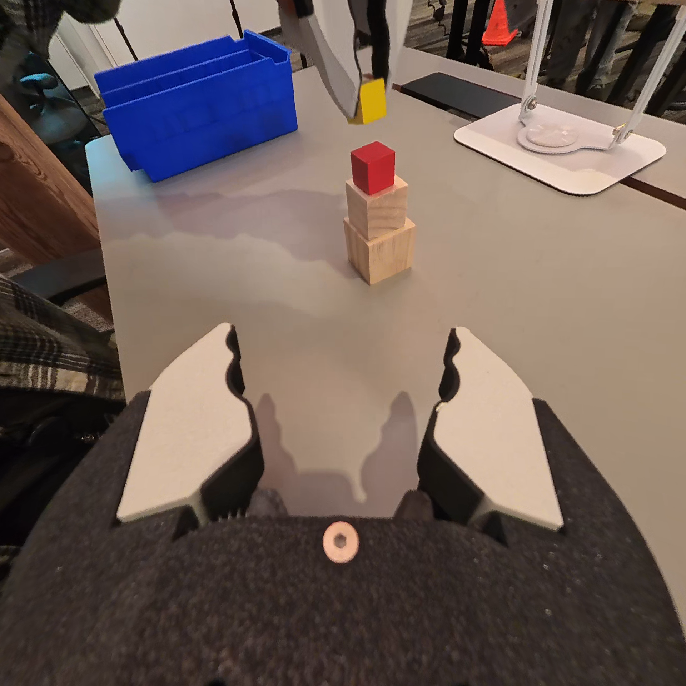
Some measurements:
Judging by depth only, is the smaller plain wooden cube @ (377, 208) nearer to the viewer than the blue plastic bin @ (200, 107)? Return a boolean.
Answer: true
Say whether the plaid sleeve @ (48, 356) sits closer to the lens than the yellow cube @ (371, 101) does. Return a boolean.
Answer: false
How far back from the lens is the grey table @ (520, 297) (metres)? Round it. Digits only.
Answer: 0.27
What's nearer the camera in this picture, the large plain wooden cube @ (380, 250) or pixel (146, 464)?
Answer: pixel (146, 464)
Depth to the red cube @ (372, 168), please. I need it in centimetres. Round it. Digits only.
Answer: 22
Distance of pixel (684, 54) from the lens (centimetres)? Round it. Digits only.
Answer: 121
